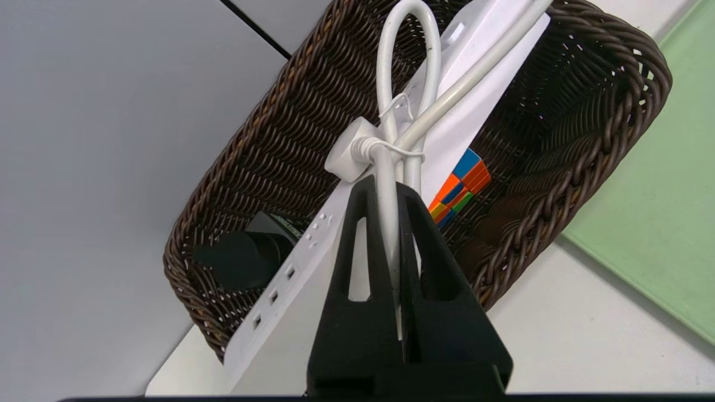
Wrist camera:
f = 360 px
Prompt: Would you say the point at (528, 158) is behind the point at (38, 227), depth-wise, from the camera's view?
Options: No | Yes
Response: Yes

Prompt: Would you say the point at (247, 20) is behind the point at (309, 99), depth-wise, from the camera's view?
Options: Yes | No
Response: No

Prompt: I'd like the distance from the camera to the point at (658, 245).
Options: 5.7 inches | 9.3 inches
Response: 9.3 inches

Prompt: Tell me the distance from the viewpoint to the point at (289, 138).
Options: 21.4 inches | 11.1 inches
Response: 11.1 inches

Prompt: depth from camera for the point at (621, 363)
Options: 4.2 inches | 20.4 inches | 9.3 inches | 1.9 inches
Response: 9.3 inches

